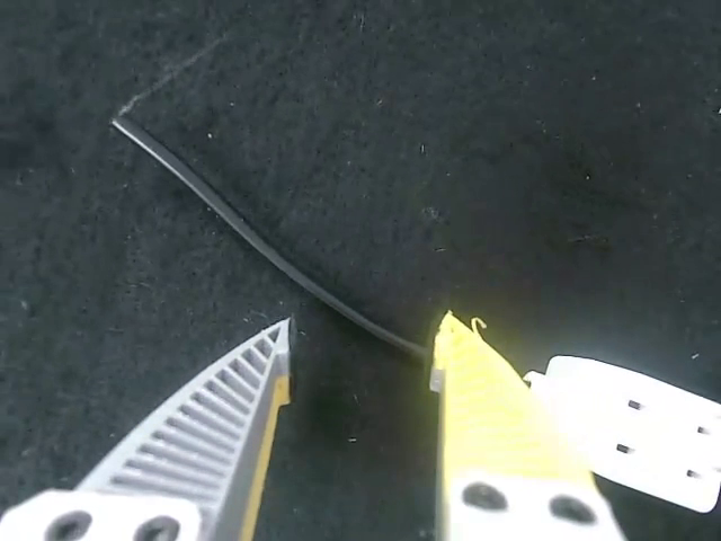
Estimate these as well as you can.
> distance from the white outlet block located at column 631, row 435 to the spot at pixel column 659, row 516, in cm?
4.0 cm
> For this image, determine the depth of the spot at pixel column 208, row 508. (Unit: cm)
7.3 cm
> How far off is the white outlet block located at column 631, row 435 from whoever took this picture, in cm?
13.1 cm
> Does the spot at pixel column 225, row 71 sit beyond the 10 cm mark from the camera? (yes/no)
yes
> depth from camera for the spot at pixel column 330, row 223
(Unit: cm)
14.7 cm
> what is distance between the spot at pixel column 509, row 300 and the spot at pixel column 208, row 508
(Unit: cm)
10.6 cm
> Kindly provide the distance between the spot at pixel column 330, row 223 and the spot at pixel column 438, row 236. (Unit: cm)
3.2 cm
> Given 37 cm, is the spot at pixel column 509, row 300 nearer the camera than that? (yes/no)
yes
